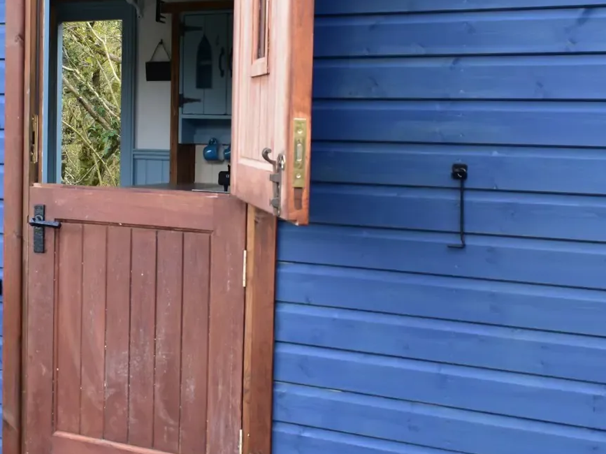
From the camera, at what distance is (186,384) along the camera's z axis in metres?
2.55

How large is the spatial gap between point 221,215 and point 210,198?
7cm

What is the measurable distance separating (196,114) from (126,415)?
2904 mm

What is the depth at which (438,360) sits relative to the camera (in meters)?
2.29

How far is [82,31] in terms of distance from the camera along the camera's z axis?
905 cm

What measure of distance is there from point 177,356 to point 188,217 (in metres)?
0.46

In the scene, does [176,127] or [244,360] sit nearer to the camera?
[244,360]

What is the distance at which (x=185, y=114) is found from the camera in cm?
519

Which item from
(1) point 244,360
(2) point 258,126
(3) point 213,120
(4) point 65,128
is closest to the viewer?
(2) point 258,126

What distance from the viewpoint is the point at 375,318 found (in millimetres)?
2336

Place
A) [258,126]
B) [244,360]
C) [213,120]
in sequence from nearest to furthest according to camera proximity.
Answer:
[258,126] < [244,360] < [213,120]

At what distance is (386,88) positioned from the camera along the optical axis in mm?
2285

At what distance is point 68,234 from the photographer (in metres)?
2.65

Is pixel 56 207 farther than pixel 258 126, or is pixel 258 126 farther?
pixel 56 207

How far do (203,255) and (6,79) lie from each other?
37.7 inches

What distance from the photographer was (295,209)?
5.85ft

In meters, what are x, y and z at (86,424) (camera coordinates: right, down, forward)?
(-0.74, 0.68, 2.68)

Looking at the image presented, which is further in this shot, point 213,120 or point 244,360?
point 213,120

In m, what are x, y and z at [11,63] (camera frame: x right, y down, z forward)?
(-1.01, -0.57, 2.64)

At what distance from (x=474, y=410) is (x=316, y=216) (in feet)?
2.24

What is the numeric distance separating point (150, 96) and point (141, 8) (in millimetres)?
596

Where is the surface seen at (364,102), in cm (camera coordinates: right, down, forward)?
(17, -36, 231)

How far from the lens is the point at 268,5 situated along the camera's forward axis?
1.96m
